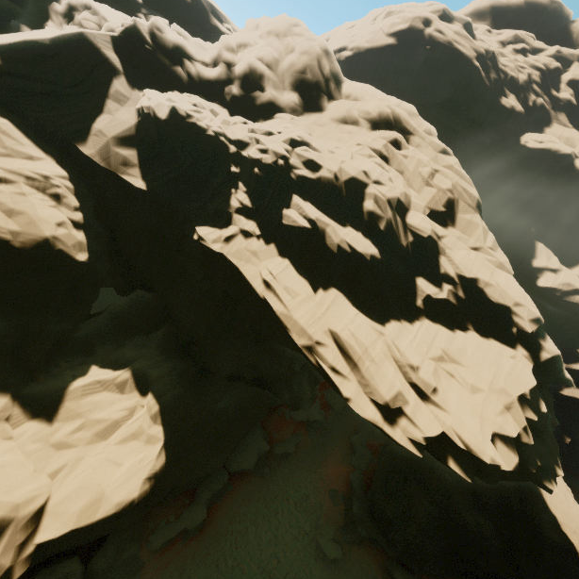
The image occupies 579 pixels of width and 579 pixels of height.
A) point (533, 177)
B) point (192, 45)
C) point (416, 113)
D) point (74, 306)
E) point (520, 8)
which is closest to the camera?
point (74, 306)

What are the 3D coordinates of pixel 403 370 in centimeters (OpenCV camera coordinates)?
(504, 356, 1333)

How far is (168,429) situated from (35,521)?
18.4ft

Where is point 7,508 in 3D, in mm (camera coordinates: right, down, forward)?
(-9609, 7457, 10451)

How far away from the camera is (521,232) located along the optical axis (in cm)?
4963

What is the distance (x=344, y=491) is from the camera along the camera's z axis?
951 inches

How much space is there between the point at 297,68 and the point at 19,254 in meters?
21.7

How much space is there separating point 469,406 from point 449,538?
48.1ft

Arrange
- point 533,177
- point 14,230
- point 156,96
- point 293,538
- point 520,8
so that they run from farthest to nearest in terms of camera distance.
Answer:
point 520,8
point 533,177
point 293,538
point 156,96
point 14,230

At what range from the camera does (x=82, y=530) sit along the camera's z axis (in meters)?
12.1

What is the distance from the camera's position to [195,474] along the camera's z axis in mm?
16497

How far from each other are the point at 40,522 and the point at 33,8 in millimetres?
39406

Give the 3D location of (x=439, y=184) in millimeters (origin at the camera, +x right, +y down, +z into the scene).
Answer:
(9268, -6485, 18415)

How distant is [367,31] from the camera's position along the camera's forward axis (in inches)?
2198

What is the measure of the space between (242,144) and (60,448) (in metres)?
18.0

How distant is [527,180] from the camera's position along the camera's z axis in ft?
173

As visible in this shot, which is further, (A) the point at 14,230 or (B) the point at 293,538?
(B) the point at 293,538

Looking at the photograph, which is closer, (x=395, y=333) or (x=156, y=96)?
(x=395, y=333)

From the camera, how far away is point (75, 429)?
13424 millimetres

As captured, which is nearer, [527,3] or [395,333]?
[395,333]

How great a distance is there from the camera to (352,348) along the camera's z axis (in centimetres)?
1325

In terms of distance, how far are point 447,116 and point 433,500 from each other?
58.2m

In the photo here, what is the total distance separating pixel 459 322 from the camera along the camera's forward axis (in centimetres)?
1585
